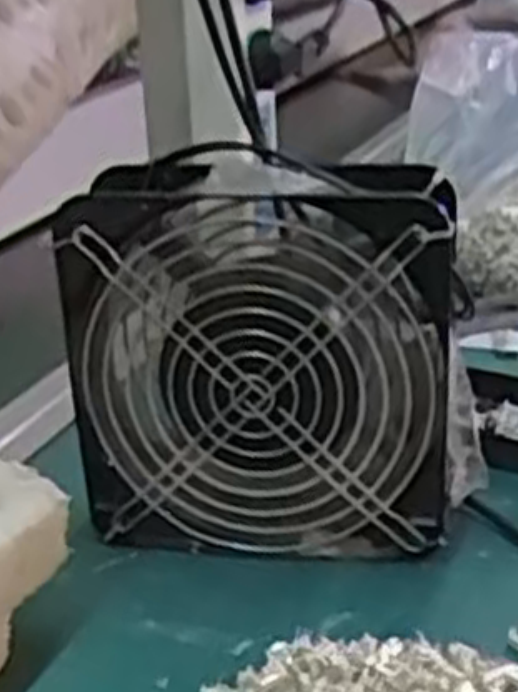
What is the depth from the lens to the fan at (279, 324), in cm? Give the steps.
Edge pixels: (219, 144), (217, 551)
Real size parallel to the image plane ~ 16.4 cm
Size in the image = sqrt((219 - 217)**2 + (551 - 144)**2) = 407 px
Focal length ~ 1190 px
Distance = focal length * real size / size in the image = 1190 * 16.4 / 407 = 48.0 cm
